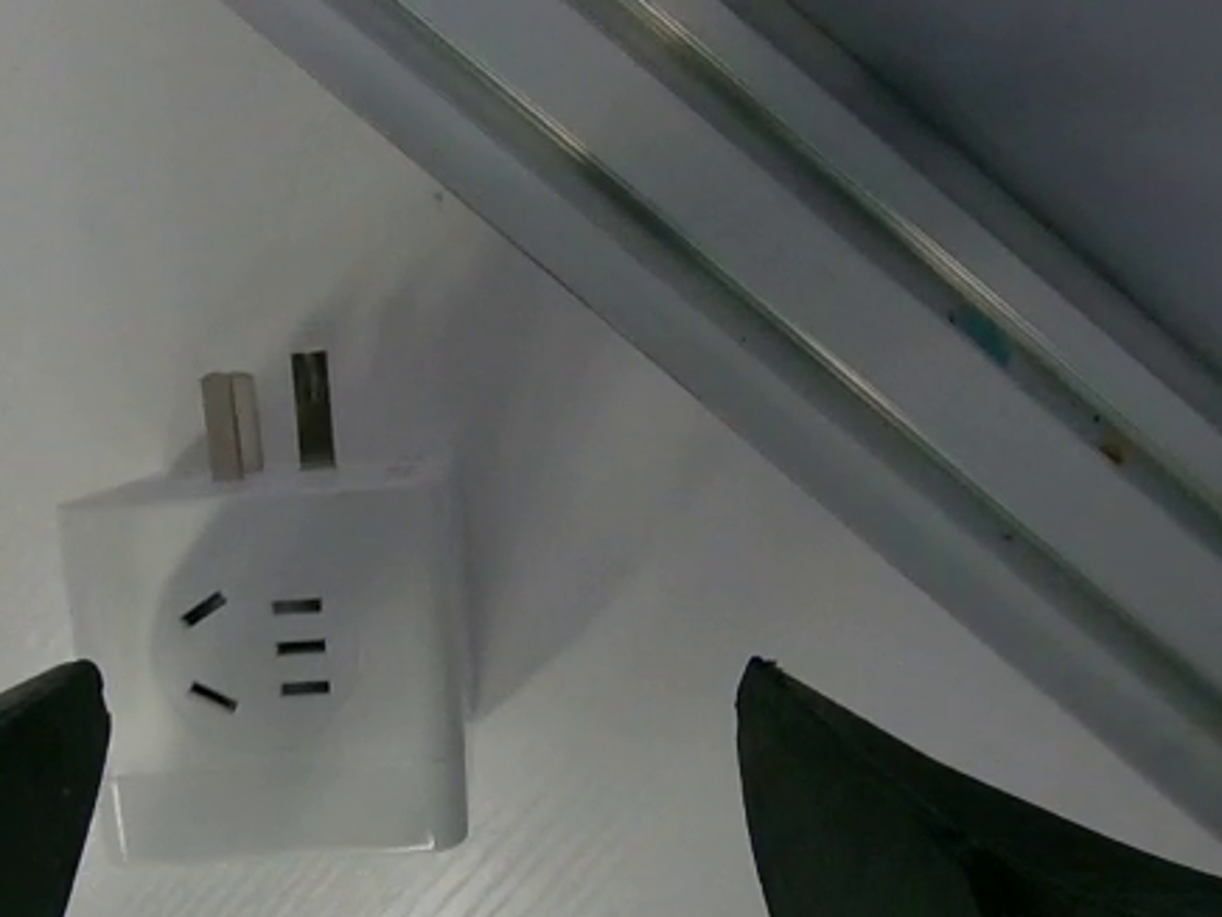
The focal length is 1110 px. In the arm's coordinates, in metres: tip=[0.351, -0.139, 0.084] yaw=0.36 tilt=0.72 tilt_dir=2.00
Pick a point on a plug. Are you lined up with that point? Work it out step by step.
Plug: pixel (267, 615)
Spot straight below the gripper: (427, 659)
Offset right in the picture ≈ -0.024 m
Offset up in the picture ≈ 0.006 m
Picture right, in the arm's axes = (cos(yaw), sin(yaw)) = (cos(0.36), sin(0.36)) = (0.936, 0.352)
Picture up, in the arm's axes = (-sin(yaw), cos(yaw)) = (-0.352, 0.936)
Move = offset right · picture right + offset up · picture up = -0.024 · (0.936, 0.352) + 0.006 · (-0.352, 0.936) = (-0.025, -0.003) m
New position = tip + move = (0.351, -0.139) + (-0.025, -0.003) = (0.326, -0.142) m
Distance to move = √((-0.025)² + (-0.003)²) = 0.025 m
Lined up (within 0.02 m)? 0.025 ≥ 0.02, so no
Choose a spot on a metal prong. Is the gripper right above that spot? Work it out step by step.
Metal prong: pixel (309, 365)
Spot straight below the gripper: (427, 659)
Offset right in the picture ≈ -0.028 m
Offset up in the picture ≈ 0.044 m
Picture right, in the arm's axes = (cos(yaw), sin(yaw)) = (cos(0.36), sin(0.36)) = (0.936, 0.352)
Picture up, in the arm's axes = (-sin(yaw), cos(yaw)) = (-0.352, 0.936)
Move = offset right · picture right + offset up · picture up = -0.028 · (0.936, 0.352) + 0.044 · (-0.352, 0.936) = (-0.042, 0.031) m
New position = tip + move = (0.351, -0.139) + (-0.042, 0.031) = (0.309, -0.108) m
Distance to move = √((-0.042)² + 0.031²) = 0.052 m
Lined up (within 0.02 m)? 0.052 ≥ 0.02, so no
